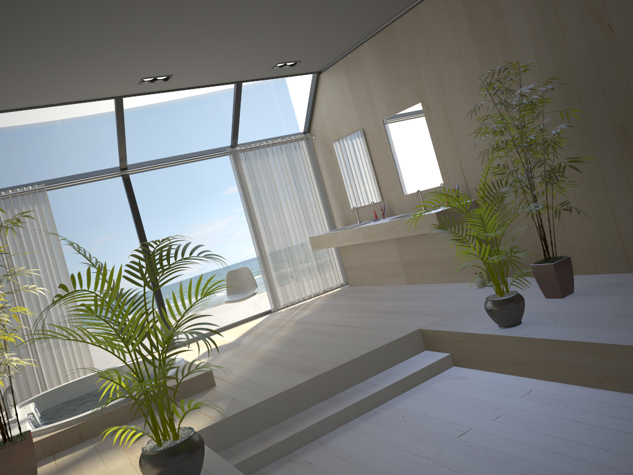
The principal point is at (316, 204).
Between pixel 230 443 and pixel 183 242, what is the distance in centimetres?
1360

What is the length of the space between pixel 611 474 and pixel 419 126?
3.91m

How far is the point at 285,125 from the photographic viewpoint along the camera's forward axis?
57.4 ft

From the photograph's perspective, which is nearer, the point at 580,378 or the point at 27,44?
the point at 580,378

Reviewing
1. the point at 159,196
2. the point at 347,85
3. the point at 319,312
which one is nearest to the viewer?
the point at 319,312

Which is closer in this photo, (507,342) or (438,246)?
(507,342)

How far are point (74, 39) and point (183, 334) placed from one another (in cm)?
1339

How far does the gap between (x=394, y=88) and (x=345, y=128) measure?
1057 mm

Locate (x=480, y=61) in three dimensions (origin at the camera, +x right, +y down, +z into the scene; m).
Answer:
(1.44, -1.25, 4.79)

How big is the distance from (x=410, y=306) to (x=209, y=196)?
12560 mm

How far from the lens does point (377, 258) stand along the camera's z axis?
6.53 metres

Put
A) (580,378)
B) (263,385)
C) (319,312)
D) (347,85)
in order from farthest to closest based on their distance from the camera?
(347,85)
(319,312)
(263,385)
(580,378)

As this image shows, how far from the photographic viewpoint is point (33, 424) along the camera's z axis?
14.4 ft

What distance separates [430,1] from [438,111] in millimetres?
1023

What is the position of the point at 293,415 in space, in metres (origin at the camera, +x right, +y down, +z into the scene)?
(-0.15, 1.37, 3.56)

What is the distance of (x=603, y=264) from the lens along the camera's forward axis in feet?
13.9

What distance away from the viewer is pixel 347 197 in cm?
701

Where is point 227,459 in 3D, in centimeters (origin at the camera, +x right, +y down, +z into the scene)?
(-52, 147, 316)

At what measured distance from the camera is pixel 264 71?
6.20 metres

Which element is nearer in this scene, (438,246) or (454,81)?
(454,81)

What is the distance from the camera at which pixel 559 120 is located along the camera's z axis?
428 centimetres

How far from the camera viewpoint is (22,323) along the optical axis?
213 inches

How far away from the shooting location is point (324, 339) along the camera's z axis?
15.4 ft
